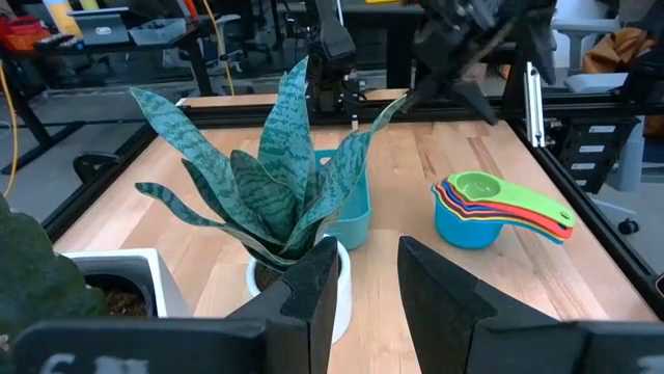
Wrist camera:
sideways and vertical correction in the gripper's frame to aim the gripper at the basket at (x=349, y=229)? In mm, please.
5 mm to the right, 118 mm down
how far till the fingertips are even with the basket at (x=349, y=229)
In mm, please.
252 mm
